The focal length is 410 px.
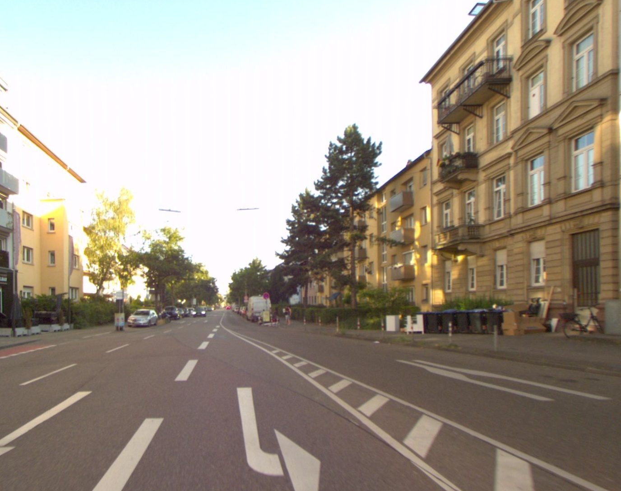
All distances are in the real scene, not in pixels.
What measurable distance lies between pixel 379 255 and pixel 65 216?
28.4 metres

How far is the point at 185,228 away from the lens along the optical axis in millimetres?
40457

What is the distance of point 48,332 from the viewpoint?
23329mm

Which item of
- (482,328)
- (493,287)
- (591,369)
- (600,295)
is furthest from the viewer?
(493,287)

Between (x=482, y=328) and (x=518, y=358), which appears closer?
(x=518, y=358)

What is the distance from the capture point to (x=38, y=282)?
29727 millimetres

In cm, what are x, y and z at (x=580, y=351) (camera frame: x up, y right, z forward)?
(-352, 827, 1496)

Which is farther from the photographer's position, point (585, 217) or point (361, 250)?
point (361, 250)

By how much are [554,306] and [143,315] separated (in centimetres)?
2738

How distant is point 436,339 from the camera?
18.9 meters

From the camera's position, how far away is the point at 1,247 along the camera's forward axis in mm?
25492

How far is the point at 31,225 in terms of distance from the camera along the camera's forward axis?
29770mm

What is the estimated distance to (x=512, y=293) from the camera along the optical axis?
23.0m

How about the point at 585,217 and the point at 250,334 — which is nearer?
the point at 585,217

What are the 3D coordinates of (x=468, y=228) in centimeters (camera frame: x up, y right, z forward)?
(70, 812, 2534)

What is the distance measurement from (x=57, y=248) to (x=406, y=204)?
92.1 feet

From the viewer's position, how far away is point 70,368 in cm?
998

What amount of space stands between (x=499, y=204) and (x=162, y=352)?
774 inches

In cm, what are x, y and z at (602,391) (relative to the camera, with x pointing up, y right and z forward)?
(-289, 544, 904)

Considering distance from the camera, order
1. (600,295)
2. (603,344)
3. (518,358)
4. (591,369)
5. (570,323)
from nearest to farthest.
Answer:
(591,369) < (518,358) < (603,344) < (570,323) < (600,295)

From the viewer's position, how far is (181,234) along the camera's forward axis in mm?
40343

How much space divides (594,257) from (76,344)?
21686 mm

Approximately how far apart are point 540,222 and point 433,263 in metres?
9.97
